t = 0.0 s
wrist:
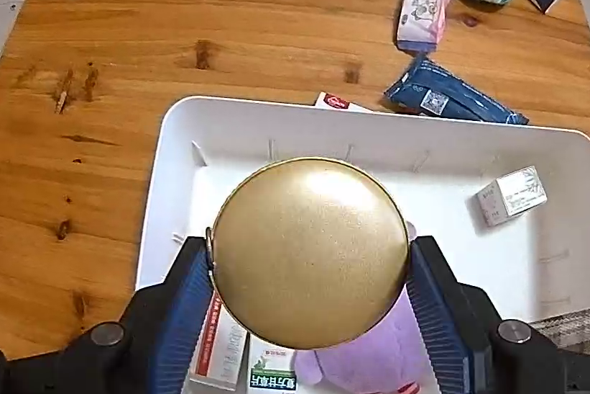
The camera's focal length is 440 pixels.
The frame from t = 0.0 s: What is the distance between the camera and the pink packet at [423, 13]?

37.6cm

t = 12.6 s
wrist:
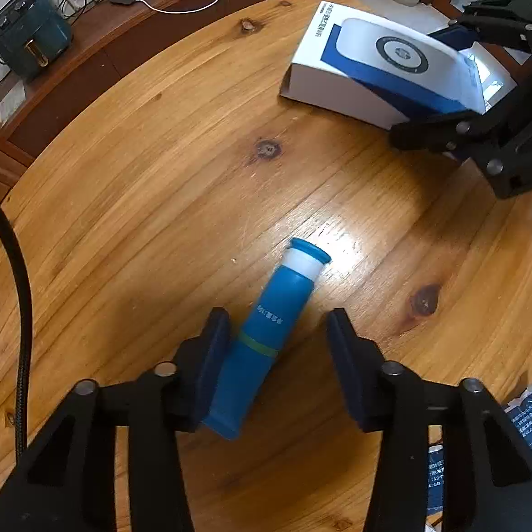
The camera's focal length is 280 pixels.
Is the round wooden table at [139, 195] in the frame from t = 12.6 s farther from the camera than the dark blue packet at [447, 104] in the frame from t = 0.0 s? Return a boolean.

False

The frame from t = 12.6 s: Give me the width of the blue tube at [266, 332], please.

1.9cm

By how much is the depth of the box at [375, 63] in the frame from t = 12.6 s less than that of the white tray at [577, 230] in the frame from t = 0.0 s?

15.9cm

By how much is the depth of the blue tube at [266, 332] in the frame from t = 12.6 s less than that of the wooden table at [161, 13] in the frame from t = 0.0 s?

28.7cm

